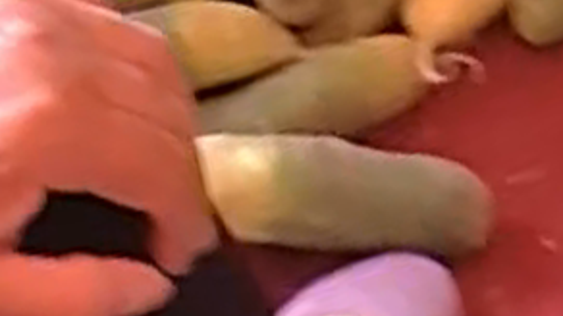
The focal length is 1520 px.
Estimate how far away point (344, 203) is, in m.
0.865
